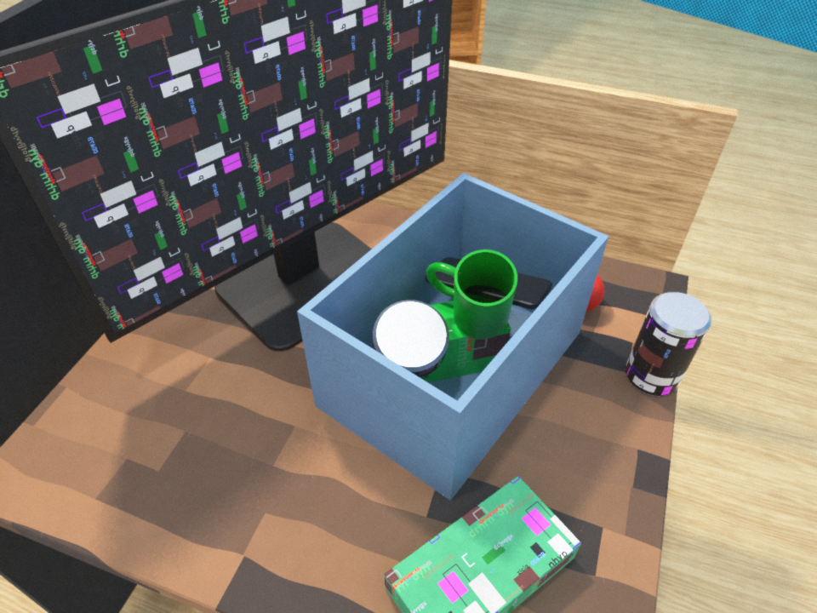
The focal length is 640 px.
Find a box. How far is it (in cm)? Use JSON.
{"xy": [485, 558], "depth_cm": 60.8}
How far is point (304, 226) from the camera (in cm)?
83.9
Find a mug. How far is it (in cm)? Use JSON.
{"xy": [478, 274], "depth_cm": 72.7}
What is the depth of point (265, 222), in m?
0.787
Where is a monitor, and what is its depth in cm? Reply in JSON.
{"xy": [223, 146], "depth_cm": 68.4}
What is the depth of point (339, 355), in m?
0.646
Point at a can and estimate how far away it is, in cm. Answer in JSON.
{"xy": [412, 336], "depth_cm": 70.0}
